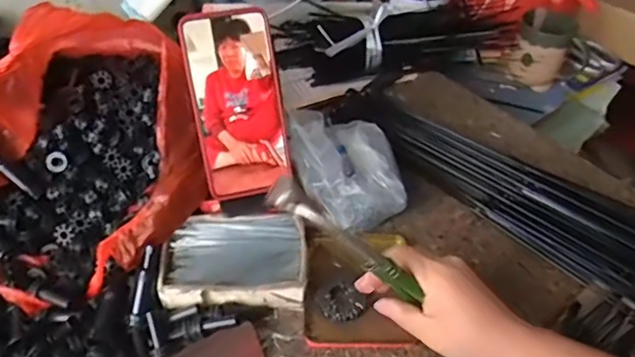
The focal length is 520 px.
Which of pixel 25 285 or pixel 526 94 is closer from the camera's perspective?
pixel 25 285

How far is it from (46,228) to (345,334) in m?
0.28

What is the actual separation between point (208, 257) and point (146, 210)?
0.07 meters

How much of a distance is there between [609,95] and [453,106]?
655mm

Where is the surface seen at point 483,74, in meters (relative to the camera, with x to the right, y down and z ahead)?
(0.262, -0.165, 0.826)

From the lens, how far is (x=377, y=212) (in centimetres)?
52.5

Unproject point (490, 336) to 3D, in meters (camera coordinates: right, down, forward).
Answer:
(0.121, 0.111, 0.364)

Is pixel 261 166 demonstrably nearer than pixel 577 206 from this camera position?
Yes

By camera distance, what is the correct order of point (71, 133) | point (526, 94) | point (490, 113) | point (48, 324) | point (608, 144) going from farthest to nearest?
point (608, 144) → point (526, 94) → point (490, 113) → point (71, 133) → point (48, 324)

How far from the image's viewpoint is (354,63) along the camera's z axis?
0.72 meters

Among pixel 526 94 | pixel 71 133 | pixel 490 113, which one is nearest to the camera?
pixel 71 133

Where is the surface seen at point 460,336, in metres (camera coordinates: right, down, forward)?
(0.101, 0.113, 0.371)

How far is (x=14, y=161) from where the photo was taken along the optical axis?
0.50m

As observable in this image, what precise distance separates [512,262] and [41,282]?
17.19 inches

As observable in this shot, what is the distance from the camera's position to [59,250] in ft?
1.55

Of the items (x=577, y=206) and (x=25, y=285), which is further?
(x=577, y=206)

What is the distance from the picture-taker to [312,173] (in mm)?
497

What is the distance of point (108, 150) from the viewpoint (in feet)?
1.67

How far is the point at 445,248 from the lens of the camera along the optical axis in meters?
0.53

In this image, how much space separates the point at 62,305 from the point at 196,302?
0.360ft

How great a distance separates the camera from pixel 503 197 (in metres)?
0.56

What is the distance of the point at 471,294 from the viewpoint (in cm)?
37.3

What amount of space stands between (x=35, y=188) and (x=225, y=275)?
0.20 meters
